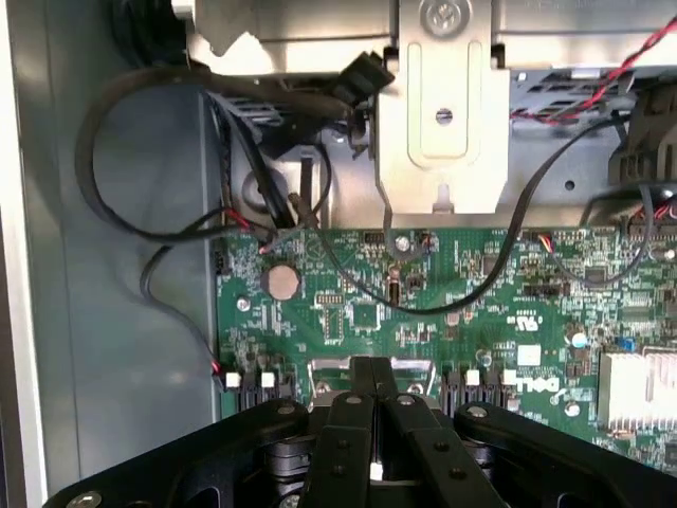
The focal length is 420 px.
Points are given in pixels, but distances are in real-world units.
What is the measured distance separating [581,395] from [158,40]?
0.282 meters

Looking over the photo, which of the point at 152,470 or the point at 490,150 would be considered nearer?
the point at 152,470

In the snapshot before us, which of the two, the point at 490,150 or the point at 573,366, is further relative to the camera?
the point at 573,366

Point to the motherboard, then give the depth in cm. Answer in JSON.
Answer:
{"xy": [465, 344], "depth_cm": 24.5}

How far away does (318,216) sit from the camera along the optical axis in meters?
0.257

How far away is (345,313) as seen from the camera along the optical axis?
24.8 centimetres

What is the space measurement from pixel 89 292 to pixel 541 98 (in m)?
0.208

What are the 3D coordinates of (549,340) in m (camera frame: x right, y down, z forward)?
(0.124, 0.048, 0.243)

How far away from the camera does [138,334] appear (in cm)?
16.7

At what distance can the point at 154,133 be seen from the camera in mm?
184

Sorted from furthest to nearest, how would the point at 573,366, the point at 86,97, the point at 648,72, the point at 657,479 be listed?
the point at 573,366 > the point at 648,72 > the point at 86,97 > the point at 657,479

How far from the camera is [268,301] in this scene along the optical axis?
0.250m

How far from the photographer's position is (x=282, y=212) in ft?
0.829

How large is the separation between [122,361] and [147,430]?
0.038 metres

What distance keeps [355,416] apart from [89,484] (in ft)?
0.187

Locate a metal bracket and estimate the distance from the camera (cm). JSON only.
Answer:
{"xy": [442, 107], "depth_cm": 15.5}

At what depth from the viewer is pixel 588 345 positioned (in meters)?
0.242

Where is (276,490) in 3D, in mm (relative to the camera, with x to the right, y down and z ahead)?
(-15, 56, 101)

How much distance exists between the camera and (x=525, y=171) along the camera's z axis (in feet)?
0.815
